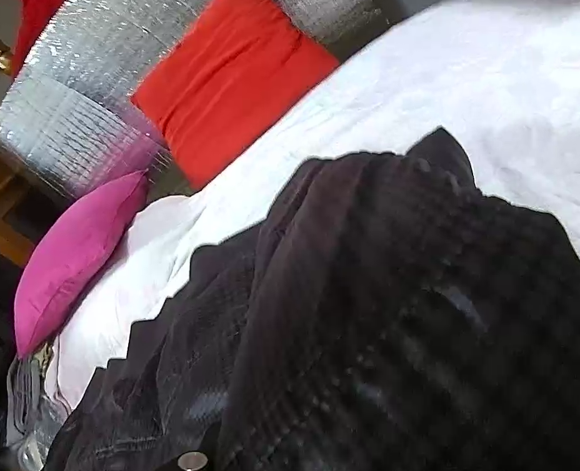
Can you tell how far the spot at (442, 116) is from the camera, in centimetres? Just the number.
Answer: 31.0
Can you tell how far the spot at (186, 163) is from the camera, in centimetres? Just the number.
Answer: 80.2
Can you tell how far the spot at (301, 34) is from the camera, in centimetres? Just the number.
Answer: 72.5
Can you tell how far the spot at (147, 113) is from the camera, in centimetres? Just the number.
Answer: 87.6
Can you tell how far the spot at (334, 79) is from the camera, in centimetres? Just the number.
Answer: 59.6
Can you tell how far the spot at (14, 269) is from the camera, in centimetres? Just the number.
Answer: 88.9
